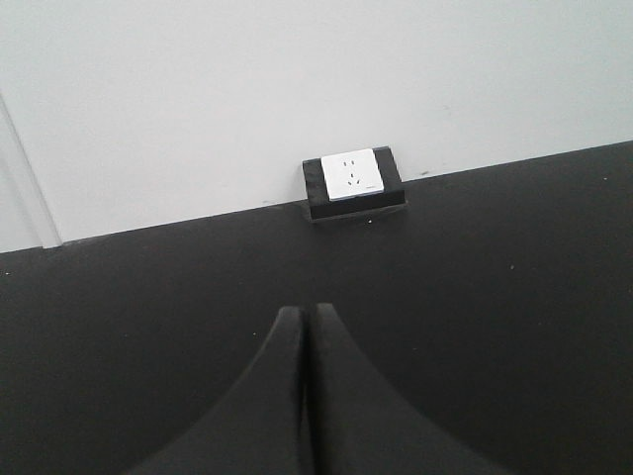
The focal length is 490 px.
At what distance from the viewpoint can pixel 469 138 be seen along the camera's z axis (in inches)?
32.11

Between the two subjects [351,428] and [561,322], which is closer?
[351,428]

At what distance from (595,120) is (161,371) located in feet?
2.56

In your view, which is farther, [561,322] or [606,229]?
[606,229]

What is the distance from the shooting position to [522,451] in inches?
13.71

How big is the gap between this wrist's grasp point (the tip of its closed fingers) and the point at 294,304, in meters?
0.44

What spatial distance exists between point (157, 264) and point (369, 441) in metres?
0.67

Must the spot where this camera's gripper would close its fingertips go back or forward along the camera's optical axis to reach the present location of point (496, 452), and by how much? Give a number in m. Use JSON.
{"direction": "forward", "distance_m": 0.230}

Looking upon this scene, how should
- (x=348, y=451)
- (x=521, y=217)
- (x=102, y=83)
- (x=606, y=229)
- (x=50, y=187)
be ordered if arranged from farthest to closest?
1. (x=50, y=187)
2. (x=102, y=83)
3. (x=521, y=217)
4. (x=606, y=229)
5. (x=348, y=451)

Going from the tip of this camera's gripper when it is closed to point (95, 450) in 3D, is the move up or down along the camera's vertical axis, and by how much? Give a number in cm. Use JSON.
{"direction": "down", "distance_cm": 16.9}

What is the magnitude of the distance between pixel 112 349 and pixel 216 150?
363mm

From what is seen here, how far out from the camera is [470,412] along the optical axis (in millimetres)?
386

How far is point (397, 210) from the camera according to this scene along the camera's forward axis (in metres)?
0.73

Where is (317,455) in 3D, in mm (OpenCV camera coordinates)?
(2, 46, 94)

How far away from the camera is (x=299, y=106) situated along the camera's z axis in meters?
0.77

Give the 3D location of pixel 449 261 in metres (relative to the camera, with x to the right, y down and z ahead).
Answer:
(0.173, 0.056, 0.584)

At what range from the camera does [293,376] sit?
0.276 ft

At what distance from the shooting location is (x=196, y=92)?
0.75m

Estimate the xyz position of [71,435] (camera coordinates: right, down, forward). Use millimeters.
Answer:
(-206, 195, 432)

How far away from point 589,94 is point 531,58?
0.12 m

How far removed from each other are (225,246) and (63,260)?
261 mm

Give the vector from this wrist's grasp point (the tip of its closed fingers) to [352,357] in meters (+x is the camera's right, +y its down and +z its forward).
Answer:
(0.009, -0.004, -0.030)

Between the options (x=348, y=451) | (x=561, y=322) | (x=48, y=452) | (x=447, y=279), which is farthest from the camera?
(x=447, y=279)

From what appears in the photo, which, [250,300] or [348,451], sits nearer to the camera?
[348,451]

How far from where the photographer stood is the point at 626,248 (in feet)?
1.81

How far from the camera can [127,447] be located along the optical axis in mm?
411

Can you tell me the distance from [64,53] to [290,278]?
18.27 inches
